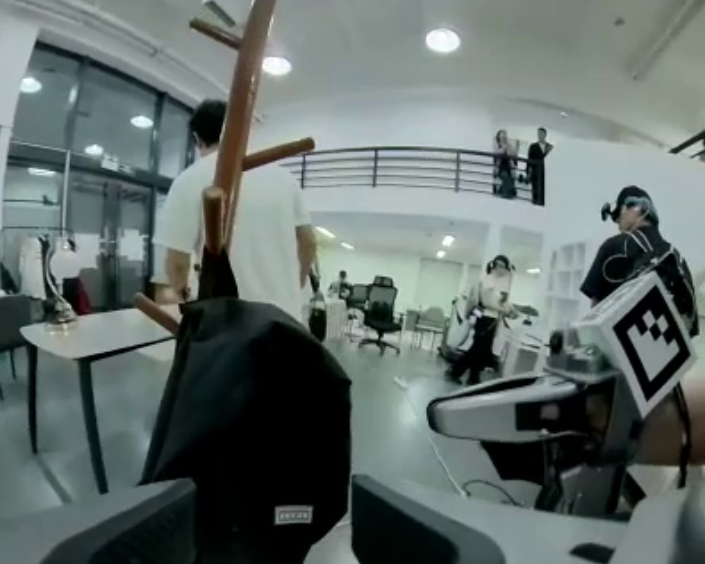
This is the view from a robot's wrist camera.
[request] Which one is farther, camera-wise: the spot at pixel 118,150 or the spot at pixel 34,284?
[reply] the spot at pixel 118,150
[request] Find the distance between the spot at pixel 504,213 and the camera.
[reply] 4.78 m
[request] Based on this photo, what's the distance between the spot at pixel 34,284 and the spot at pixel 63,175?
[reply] 1.74 m
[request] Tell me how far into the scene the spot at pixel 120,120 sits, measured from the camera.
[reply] 3.31 m
